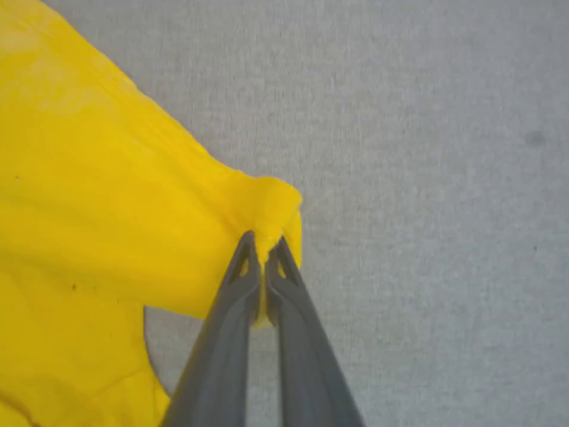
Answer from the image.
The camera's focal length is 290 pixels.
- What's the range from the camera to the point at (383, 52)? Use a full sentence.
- The distance from the camera to the point at (383, 52) is 19.4cm.
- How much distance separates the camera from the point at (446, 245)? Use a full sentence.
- Along the camera's viewing axis, the point at (446, 245) is 18.1cm out.
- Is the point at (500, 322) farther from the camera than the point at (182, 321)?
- yes
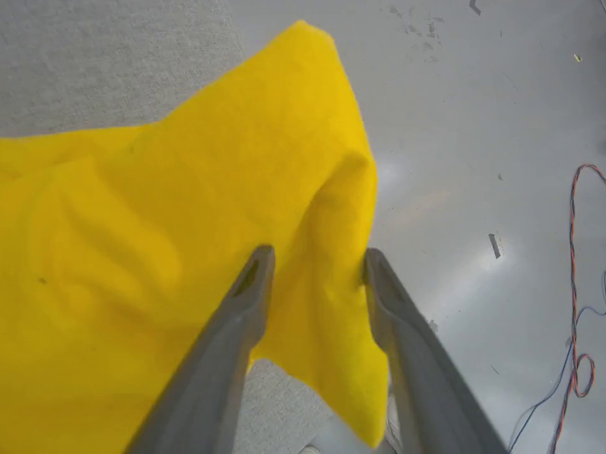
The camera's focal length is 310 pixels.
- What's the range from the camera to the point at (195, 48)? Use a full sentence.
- The distance from the camera to the point at (195, 48) is 18.9cm.
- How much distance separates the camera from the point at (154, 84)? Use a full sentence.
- Along the camera's viewing axis, the point at (154, 84) is 17.3cm out.
